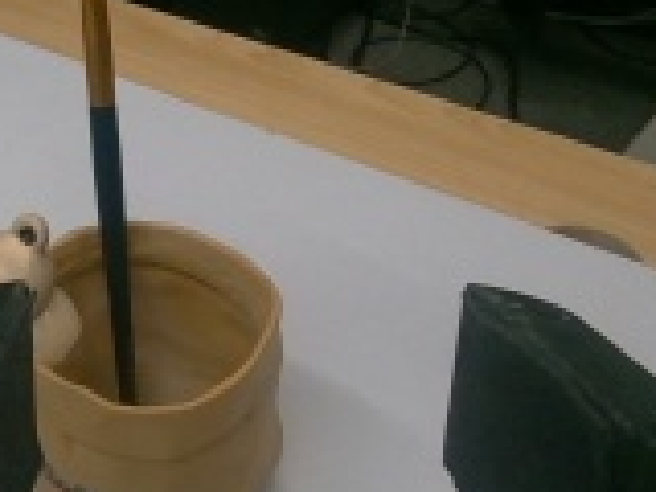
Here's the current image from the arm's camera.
### What distance separates the surface at (108, 293) from the camera?
26 cm, roughly.

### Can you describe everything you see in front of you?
I see a tan, round pot with a small frog-like figure on its side and a thin stick, brown at the top and dark below, standing in it. It is on a white surface with a light brown border, and dark cables lie in the background. Two dark gripper fingers show at the left and right edges.

### Would the surface at (428, 202) be more than 24 cm from the camera in this shot? (Y/N)
Y

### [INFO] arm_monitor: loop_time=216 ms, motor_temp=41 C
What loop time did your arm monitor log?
The logged loop time was 216 ms.

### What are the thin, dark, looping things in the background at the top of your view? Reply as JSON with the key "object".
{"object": "cables"}

### How far does the camera sit from the slim dark brush located at (108, 153)?
I'd say 24 cm.

### Work out how far the surface at (194, 6) is from the camera's viewpoint.
161 cm or so.

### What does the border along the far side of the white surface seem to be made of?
It seems to be made of light-coloured wood.

